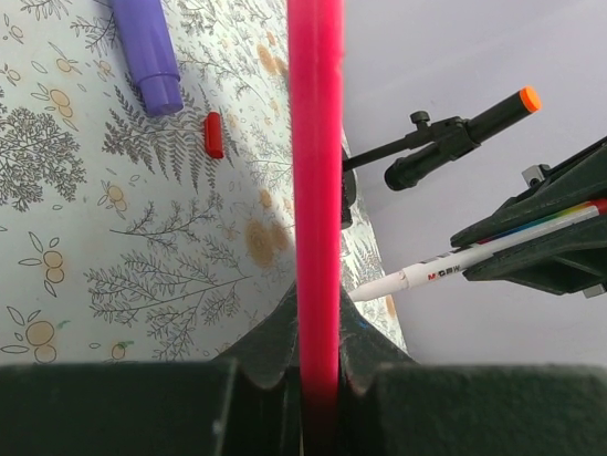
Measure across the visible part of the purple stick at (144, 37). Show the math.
Physical size ~ 3.1 cm
Endpoints: (123, 44), (167, 31)
Apparent size = sqrt((167 - 123)**2 + (44 - 31)**2) = 46 px
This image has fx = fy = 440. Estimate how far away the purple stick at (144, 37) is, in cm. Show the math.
Depth = focal length * physical size / apparent size = 440 * 3.1 / 46 = 29.7 cm
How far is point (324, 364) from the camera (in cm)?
7.1
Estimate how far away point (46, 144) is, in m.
0.227
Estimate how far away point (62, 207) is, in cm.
22.4
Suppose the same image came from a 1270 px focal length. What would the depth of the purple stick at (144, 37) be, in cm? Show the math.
Depth = focal length * physical size / apparent size = 1270 * 3.1 / 46 = 85.6 cm
